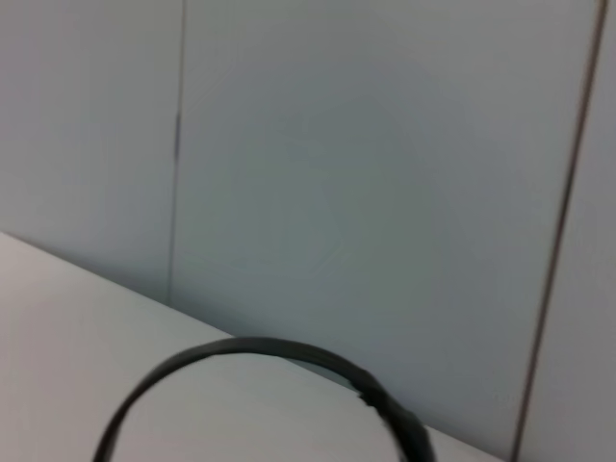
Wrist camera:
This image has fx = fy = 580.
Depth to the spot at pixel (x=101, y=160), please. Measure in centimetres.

68.3 centimetres

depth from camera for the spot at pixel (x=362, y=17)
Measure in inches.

18.6 inches

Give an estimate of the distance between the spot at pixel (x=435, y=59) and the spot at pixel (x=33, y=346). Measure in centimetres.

39.9 centimetres

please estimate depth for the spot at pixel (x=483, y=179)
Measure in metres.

0.435 metres

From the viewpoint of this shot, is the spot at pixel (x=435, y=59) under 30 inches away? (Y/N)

Y

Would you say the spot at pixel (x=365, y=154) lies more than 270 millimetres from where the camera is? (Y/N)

Y

